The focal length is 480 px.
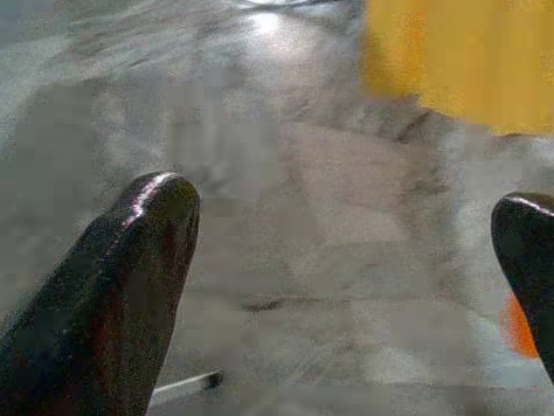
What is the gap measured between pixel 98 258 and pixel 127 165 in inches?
45.58

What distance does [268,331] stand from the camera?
2.822ft

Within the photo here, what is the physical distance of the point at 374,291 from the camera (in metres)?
0.87

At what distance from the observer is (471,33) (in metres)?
0.85

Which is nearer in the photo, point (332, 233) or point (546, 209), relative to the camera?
point (546, 209)

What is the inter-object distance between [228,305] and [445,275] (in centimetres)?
40.5

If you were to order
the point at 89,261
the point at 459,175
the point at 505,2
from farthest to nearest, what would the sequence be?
the point at 459,175, the point at 505,2, the point at 89,261

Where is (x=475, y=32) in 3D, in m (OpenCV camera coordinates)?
(0.372, -0.330, 0.841)

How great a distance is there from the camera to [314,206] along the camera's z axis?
3.285 feet

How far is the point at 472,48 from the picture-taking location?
86.5 cm

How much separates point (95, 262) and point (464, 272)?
0.88 meters

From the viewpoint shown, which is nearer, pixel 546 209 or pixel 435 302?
pixel 546 209

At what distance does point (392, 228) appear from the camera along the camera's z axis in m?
0.94

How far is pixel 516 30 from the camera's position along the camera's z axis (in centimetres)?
78.9

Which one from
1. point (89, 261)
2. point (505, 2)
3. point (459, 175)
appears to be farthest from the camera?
point (459, 175)

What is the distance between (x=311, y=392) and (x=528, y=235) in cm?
78.0

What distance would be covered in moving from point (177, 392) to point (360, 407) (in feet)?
0.98

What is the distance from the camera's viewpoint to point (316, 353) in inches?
32.68

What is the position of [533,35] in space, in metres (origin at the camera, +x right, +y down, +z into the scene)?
(0.449, -0.302, 0.775)

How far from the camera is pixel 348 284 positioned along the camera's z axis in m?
0.88

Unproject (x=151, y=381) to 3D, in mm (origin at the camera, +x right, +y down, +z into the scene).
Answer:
(-21, 29, 84)

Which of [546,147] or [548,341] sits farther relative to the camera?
[546,147]

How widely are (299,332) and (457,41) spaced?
0.62 m
